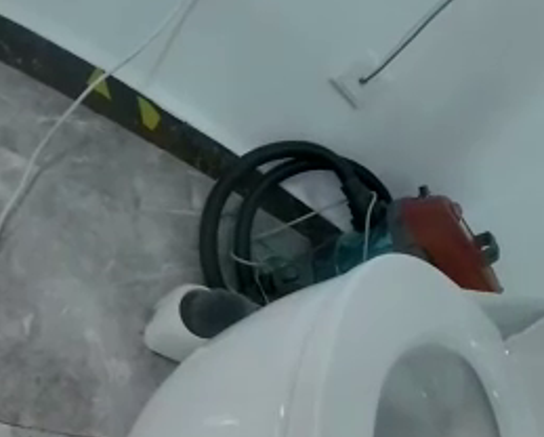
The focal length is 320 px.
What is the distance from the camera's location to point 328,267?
2.284 ft

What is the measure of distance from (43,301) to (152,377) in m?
0.200

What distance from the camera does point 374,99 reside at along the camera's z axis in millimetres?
658

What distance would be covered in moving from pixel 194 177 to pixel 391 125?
1.502 feet

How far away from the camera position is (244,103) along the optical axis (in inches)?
26.55

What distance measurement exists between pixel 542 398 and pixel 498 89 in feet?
2.083

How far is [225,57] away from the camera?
61.0 centimetres

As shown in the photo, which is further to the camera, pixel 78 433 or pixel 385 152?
pixel 385 152

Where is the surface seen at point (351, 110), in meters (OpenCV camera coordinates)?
(0.165, -0.238, 0.680)

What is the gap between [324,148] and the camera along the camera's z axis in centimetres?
70.7

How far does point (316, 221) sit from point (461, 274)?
436mm

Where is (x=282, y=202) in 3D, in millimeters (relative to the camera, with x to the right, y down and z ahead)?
(26, -41, 830)

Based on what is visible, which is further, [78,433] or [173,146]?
[173,146]

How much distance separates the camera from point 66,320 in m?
0.419

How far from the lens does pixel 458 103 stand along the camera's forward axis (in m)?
0.644

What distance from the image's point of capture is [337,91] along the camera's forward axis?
0.652m

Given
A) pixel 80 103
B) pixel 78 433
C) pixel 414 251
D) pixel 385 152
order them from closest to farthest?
pixel 78 433 → pixel 414 251 → pixel 80 103 → pixel 385 152
